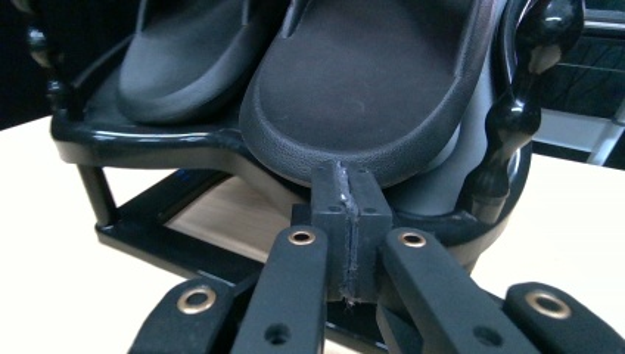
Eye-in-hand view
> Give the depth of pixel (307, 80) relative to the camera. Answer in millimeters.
Pixel (307, 80) sits 163 mm from the camera.
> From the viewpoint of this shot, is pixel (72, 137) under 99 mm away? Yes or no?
no
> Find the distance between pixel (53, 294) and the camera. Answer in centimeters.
Pixel (53, 294) appears at a camera distance of 21.3 cm.
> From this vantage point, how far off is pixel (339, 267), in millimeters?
The depth of pixel (339, 267) is 83 mm.
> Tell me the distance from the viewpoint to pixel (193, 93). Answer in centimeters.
From the viewpoint of this photo, pixel (193, 93) is 16.9 cm away.
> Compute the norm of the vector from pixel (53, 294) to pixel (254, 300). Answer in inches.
The vector from pixel (53, 294) to pixel (254, 300) has a length of 9.2 in.
